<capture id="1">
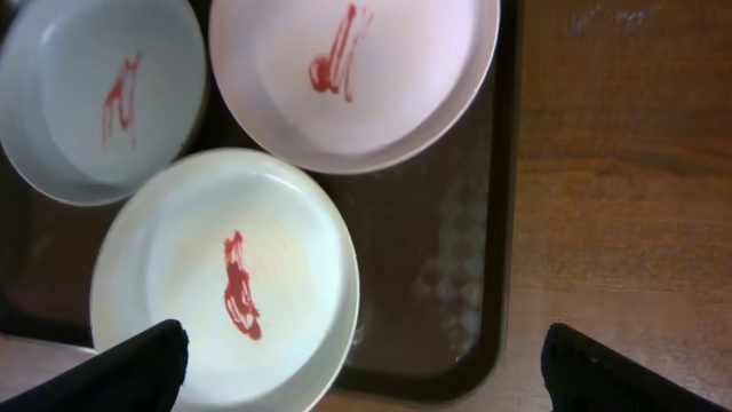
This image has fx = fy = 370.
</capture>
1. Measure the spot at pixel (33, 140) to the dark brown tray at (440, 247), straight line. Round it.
About 0.34 m, straight-line.
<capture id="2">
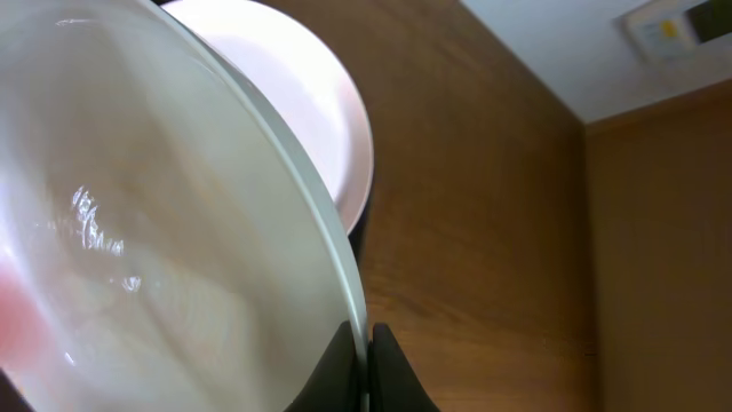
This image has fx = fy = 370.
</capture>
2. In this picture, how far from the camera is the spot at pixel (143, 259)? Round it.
0.15 m from the camera.
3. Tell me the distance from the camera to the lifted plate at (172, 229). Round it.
About 0.14 m.
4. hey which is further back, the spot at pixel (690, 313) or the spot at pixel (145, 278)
The spot at pixel (690, 313) is the more distant one.
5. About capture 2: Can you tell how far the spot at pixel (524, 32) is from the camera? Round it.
It's about 0.55 m away.
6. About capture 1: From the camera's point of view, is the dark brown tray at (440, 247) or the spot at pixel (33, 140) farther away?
I think the spot at pixel (33, 140).
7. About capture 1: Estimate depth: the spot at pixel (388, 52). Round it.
Roughly 0.25 m.
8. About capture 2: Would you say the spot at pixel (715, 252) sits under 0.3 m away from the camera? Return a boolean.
false
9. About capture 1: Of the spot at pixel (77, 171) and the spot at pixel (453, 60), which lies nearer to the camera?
Closer: the spot at pixel (453, 60)
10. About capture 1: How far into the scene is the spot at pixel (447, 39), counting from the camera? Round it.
It's roughly 0.24 m from the lens.
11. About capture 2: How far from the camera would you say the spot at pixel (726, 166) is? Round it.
Looks like 0.54 m.
